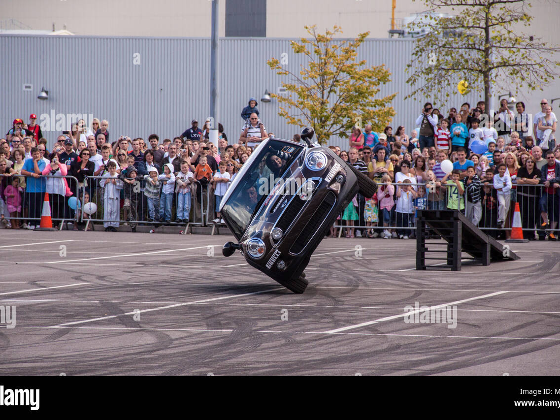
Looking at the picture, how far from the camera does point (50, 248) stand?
620 inches

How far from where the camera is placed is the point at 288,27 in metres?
48.9

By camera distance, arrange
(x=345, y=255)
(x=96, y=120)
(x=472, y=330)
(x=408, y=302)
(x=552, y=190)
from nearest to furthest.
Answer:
(x=472, y=330) → (x=408, y=302) → (x=345, y=255) → (x=552, y=190) → (x=96, y=120)

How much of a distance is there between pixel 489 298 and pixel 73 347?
220 inches

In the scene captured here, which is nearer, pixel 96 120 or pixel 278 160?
pixel 278 160

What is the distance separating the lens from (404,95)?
36.9 meters

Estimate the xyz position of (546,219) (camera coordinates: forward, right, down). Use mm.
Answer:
(18514, 6872, 241)

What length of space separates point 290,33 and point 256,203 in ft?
134

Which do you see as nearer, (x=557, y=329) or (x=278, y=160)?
(x=557, y=329)

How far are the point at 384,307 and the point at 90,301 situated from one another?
379 cm

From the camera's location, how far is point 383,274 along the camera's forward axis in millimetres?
11996

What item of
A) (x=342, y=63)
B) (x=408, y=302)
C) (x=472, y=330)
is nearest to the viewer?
(x=472, y=330)

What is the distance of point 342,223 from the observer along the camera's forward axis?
64.1ft

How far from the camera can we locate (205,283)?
11.0 metres

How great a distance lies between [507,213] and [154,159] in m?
10.1

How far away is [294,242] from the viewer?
31.3 ft

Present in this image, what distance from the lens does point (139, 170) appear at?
67.9 feet

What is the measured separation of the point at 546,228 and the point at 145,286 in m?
11.9

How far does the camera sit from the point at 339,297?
32.0 ft

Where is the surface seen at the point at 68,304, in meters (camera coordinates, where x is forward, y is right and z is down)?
(9.14, -2.67, 1.20)

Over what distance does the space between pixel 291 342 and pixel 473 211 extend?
41.9 feet

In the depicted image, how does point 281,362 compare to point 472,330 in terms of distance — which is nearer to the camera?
point 281,362

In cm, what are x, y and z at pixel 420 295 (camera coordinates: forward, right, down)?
(996, 194, 118)
